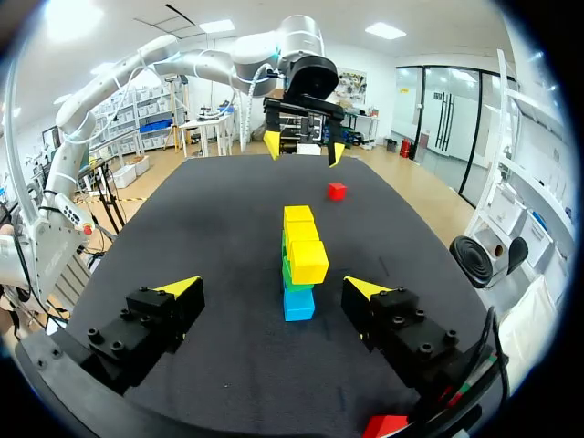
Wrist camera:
Prompt: Which has the larger depth value, the yellow cubes at (302, 235) or the loose red cube at (337, 190)?
Options: the yellow cubes | the loose red cube
Response: the loose red cube

Prompt: What distance separates the spot at pixel (427, 282) from the camera?
Options: 0.787 m | 0.519 m | 0.342 m | 0.225 m
Response: 0.225 m

Prompt: Roughly how far is the yellow cubes at (302, 235) from the loose red cube at (337, 190) in the actual scene?
Options: 0.468 m | 0.259 m | 0.143 m | 0.848 m
Response: 0.259 m

Prompt: Which of these is closer to the viewer: the spot at pixel (216, 125) or the spot at pixel (267, 357)?
Options: the spot at pixel (216, 125) | the spot at pixel (267, 357)
Response: the spot at pixel (267, 357)

Prompt: which is nearer, the spot at pixel (245, 256) or the spot at pixel (357, 76)
Options: the spot at pixel (245, 256) | the spot at pixel (357, 76)
Response: the spot at pixel (245, 256)

Prompt: How far is the spot at pixel (179, 264) beyond the spot at pixel (282, 349) as seen from the camera?
Options: 0.093 m | 0.048 m | 0.025 m
Response: 0.093 m

Prompt: What's the length of the vector from the spot at pixel (267, 357) to the spot at pixel (245, 256)?
Options: 0.043 m | 0.022 m | 0.154 m | 0.081 m
Response: 0.154 m

